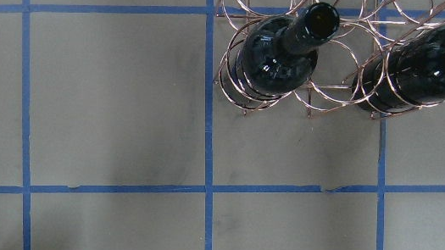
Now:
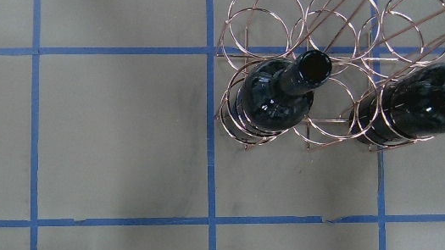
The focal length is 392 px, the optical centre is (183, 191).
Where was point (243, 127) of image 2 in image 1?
[243, 90]
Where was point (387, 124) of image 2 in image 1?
[392, 89]
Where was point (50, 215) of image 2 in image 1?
[43, 182]
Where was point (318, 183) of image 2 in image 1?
[318, 152]
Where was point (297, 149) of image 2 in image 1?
[298, 116]
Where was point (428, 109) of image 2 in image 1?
[436, 73]
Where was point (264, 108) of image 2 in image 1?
[266, 68]
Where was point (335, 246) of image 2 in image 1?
[333, 216]
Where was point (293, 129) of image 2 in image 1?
[294, 94]
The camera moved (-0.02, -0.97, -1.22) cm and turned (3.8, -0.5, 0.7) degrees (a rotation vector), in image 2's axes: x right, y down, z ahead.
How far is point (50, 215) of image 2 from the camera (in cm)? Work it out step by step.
Match in image 1: (43, 182)
Lens distortion: small
With the camera's turn undone = (43, 182) rotated by (-3.8, 0.5, -0.7) degrees = (47, 210)
Disparity in y = 210 − 215 = -5 px, too small to triangulate
Depth ≈ 53.8 cm
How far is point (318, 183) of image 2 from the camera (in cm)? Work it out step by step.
Match in image 1: (318, 152)
Lens distortion: small
With the camera's turn undone = (318, 152) rotated by (-3.8, 0.5, -0.7) degrees = (321, 176)
Disparity in y = 176 − 183 = -7 px, too small to triangulate
Depth ≈ 54.7 cm
